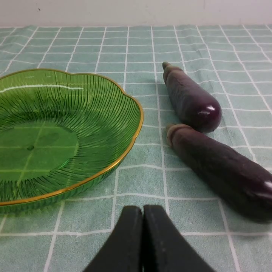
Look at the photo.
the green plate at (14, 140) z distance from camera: 402 mm
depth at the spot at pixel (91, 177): 287 mm
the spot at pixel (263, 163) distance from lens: 359 mm
